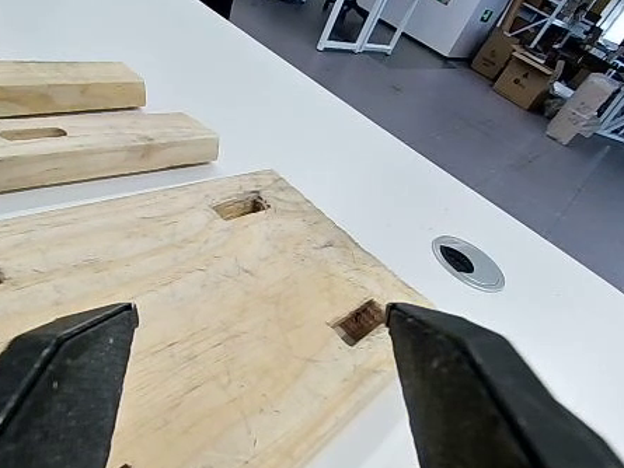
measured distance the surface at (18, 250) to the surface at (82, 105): 153 millimeters
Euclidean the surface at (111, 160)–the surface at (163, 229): 73 millimeters
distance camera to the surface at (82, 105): 269 millimeters
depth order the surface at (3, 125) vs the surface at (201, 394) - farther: the surface at (3, 125)
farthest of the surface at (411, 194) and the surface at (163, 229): the surface at (411, 194)
